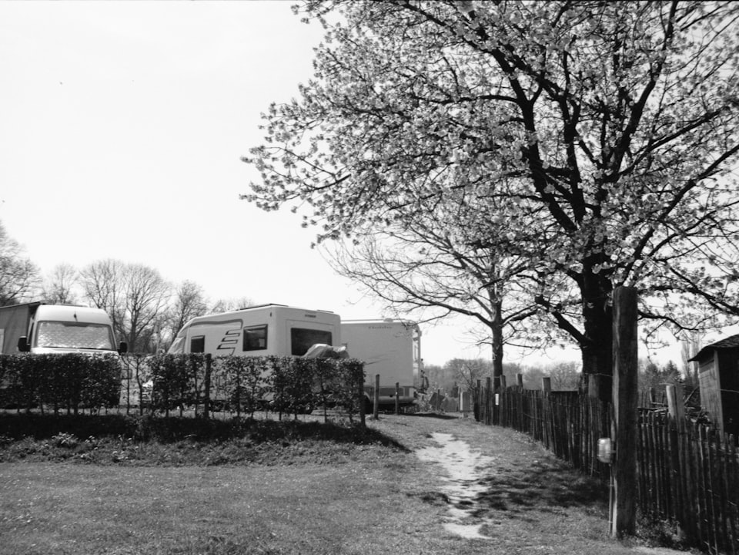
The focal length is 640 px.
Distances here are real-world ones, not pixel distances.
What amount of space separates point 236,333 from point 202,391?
6.07 metres

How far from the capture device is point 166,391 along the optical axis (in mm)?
14333

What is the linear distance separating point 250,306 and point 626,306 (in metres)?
15.6

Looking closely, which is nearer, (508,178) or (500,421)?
(508,178)

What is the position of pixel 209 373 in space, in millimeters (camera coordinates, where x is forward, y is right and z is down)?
(14601, -3642, 2186)

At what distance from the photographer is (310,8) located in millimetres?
10265

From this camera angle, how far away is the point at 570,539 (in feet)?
23.4

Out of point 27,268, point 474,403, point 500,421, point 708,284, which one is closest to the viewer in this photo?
point 708,284

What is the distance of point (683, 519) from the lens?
23.1ft

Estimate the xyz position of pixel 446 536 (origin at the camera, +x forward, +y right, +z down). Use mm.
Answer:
(7215, 869, 2927)

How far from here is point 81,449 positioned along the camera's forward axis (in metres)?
12.3

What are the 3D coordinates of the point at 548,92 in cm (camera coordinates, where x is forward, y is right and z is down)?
(1185, 334, -344)

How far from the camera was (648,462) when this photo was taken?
318 inches

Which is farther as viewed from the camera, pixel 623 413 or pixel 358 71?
pixel 358 71

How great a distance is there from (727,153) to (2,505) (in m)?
11.9

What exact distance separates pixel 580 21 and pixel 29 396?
12978 mm

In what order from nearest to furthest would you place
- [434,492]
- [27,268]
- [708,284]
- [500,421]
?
1. [434,492]
2. [708,284]
3. [500,421]
4. [27,268]

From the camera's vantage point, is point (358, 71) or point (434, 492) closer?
point (434, 492)

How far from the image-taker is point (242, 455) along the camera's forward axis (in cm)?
1258

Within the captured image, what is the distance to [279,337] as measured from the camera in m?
19.3

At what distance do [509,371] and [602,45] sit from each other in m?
71.8

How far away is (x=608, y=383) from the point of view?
38.5 ft

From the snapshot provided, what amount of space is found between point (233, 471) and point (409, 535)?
4937 mm
